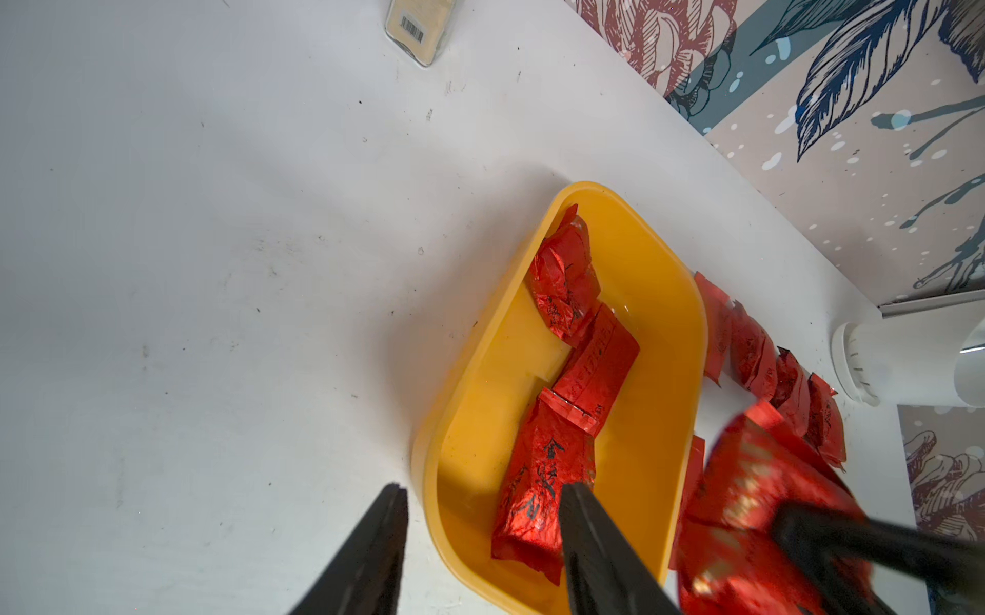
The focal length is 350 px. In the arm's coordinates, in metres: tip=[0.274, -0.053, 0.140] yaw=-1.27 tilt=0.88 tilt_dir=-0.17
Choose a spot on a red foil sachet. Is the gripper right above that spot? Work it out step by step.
Red foil sachet: pixel (552, 459)
Where the gripper would land: (382, 450)
Offset right in the picture ≈ 0.101 m
Offset up in the picture ≈ -0.007 m
Picture right, in the arm's axes = (cos(yaw), sin(yaw)) = (cos(-1.27), sin(-1.27)) = (0.296, -0.955)
Picture up, in the arm's axes = (-sin(yaw), cos(yaw)) = (0.955, 0.296)
Move = offset right × picture right + offset up × picture up = 0.101 × (0.296, -0.955) + (-0.007) × (0.955, 0.296) = (0.023, -0.099) m
Target = tip + move = (0.274, -0.053) + (0.023, -0.099) = (0.297, -0.152) m
Distance to move = √(0.023² + (-0.099)²) = 0.102 m
Lined up (within 0.02 m)? 0.102 ≥ 0.02, so no
